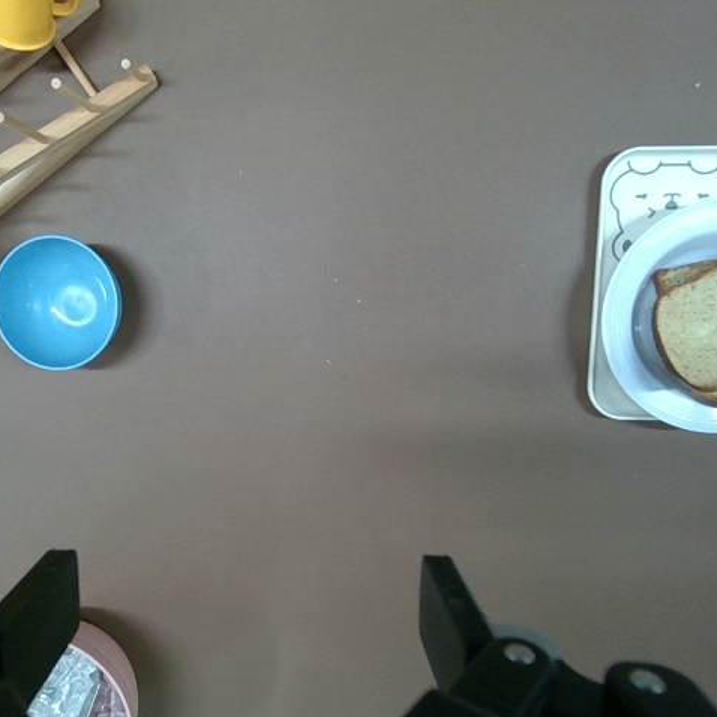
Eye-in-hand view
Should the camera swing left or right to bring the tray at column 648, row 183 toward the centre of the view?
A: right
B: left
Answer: A
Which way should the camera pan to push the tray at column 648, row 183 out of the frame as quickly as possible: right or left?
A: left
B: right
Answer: A
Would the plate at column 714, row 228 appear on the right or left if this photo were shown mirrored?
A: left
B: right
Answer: A
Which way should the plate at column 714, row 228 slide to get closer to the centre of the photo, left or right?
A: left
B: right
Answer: A
